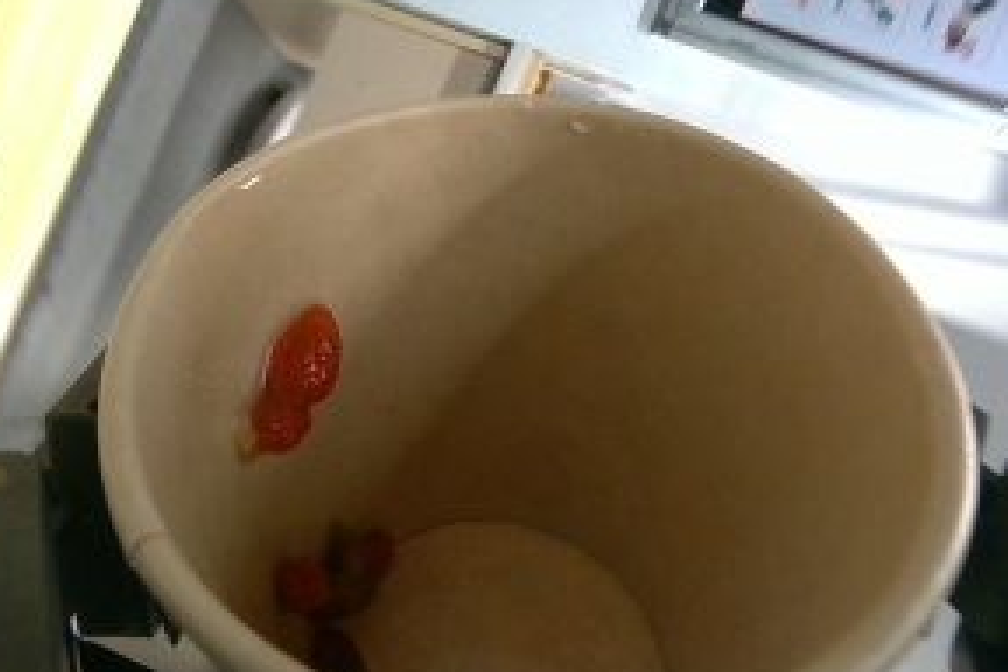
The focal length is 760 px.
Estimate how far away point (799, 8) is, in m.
1.34
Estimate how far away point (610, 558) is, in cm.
15.3
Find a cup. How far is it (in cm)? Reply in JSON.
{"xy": [642, 428], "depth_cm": 13.1}
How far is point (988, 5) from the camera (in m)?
1.29
